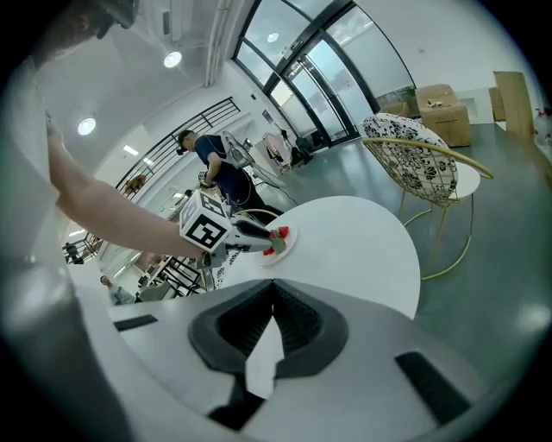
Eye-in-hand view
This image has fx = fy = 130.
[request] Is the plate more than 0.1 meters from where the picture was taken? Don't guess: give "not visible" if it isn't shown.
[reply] Yep.
